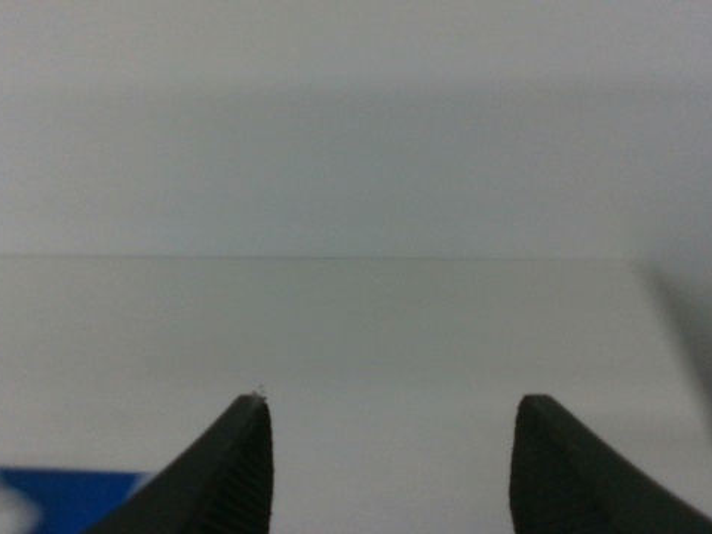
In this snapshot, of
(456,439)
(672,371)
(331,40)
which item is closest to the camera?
(456,439)

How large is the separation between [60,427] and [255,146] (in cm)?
28.9

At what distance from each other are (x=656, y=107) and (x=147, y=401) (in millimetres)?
482

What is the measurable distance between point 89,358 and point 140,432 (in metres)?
0.110

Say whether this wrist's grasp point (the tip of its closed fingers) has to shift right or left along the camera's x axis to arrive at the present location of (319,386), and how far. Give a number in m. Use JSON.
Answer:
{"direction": "left", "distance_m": 0.034}

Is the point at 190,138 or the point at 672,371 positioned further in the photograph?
the point at 190,138

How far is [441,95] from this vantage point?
0.581 m

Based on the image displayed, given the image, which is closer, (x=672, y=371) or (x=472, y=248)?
(x=672, y=371)

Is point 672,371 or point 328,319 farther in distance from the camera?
point 328,319

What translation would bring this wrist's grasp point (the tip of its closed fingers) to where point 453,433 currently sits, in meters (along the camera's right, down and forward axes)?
(0.061, 0.082, 0.344)

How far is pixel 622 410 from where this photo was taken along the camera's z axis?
0.479m

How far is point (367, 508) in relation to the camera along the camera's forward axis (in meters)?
0.411

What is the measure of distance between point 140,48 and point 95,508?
0.372 m

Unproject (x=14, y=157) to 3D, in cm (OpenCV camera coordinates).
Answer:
(-32.4, -10.3, 63.6)

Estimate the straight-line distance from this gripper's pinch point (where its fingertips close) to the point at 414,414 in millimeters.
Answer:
371

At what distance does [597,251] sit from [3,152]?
0.574 m

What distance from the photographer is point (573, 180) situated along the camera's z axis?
2.020ft

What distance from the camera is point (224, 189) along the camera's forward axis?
2.100 ft

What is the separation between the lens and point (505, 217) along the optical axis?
640 mm

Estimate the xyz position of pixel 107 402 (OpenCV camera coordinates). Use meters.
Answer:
(-0.187, 0.102, 0.504)

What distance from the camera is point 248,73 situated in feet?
1.903

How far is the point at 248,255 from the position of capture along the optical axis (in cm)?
67.9

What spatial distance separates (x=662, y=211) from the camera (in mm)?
627

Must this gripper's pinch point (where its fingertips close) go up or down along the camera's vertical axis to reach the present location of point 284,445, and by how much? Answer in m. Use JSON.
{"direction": "down", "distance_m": 0.090}

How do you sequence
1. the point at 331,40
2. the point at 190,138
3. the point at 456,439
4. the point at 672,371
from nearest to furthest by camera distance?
the point at 456,439, the point at 672,371, the point at 331,40, the point at 190,138

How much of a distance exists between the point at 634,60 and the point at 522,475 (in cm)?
53.0

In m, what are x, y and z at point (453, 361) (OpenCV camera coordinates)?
(0.077, 0.075, 0.532)
